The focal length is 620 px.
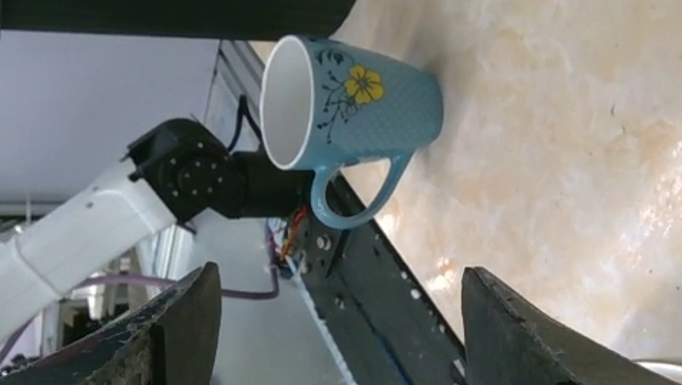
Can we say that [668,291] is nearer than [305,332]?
Yes

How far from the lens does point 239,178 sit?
0.536 meters

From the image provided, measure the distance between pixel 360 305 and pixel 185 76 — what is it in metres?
0.459

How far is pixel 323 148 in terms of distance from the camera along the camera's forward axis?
1.205 ft

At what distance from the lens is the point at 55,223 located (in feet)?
1.627

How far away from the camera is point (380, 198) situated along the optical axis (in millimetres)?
405

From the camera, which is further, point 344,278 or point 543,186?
point 344,278

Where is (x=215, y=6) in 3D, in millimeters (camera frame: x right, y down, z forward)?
(-96, -143, 480)

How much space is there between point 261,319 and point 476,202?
371mm

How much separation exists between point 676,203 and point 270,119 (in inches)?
9.88

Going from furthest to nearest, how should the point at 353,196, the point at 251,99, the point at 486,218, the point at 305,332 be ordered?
the point at 251,99
the point at 305,332
the point at 353,196
the point at 486,218

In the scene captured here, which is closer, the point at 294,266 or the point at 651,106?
the point at 651,106

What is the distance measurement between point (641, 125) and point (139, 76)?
2.158 feet

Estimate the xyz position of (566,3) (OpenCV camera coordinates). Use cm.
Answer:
(11.9, -10.0, 32.3)

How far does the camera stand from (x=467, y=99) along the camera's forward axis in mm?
393

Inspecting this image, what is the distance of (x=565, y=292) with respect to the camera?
32.4 centimetres

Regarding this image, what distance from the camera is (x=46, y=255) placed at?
49.2 cm

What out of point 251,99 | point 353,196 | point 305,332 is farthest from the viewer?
point 251,99

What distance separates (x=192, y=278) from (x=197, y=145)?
1.301ft

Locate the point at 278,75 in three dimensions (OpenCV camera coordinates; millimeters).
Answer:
(-40, -77, 407)

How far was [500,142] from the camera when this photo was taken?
367 mm

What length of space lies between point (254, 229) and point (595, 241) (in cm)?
45.3

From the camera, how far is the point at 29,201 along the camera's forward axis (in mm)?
836
